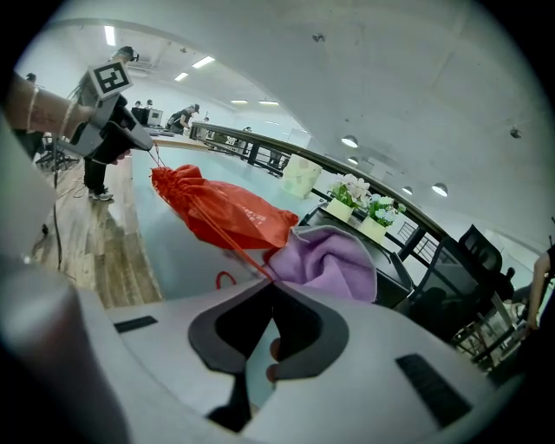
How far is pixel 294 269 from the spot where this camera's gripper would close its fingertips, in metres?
0.09

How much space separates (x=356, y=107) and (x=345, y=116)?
2.001ft

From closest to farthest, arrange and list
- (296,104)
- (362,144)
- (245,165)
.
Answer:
(245,165) < (296,104) < (362,144)

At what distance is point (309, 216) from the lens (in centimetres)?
22.2

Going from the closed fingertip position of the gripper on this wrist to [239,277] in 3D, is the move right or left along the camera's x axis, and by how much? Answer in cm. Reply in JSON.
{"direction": "left", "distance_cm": 4.1}

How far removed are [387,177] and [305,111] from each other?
449.7 centimetres

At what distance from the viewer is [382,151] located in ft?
12.53

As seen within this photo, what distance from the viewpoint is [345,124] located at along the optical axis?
3.55 m

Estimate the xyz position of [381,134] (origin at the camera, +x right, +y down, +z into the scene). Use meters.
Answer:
(3.414, -2.699, 3.102)

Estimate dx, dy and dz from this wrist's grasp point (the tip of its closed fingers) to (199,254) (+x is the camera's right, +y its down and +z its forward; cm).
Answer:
(-9.8, -0.2, 5.5)

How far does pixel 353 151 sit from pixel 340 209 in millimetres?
6115

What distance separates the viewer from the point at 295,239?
215 millimetres

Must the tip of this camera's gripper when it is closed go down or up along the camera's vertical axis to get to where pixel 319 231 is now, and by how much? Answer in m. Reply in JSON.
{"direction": "up", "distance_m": 0.034}

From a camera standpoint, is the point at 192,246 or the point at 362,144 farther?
the point at 362,144

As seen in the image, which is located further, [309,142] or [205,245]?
[309,142]

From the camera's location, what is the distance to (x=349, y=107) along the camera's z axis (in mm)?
2782

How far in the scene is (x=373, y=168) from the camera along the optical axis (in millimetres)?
4736

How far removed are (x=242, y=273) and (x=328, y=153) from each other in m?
6.68

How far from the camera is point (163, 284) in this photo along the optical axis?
10.6cm

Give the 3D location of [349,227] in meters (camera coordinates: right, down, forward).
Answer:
(0.180, 0.024, 0.291)

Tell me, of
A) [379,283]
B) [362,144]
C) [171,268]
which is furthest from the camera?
[362,144]

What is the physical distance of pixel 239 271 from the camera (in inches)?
6.54

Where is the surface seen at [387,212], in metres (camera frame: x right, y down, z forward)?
(0.376, -0.017, 0.361)

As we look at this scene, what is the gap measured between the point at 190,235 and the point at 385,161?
21.755 ft

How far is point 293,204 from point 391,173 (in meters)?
6.39

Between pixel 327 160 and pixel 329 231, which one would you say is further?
pixel 327 160

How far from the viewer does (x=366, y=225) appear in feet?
1.43
